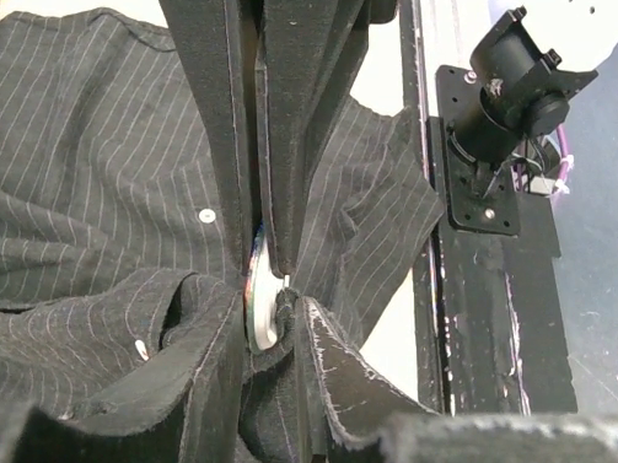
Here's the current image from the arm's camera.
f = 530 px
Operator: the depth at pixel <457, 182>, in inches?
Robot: 19.8 in.
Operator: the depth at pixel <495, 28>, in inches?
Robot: 16.6 in.
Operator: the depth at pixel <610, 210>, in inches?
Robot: 21.5 in.
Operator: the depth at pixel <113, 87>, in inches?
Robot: 17.9 in.
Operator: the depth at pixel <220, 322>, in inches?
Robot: 4.7 in.
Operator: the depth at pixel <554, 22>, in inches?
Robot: 15.1 in.
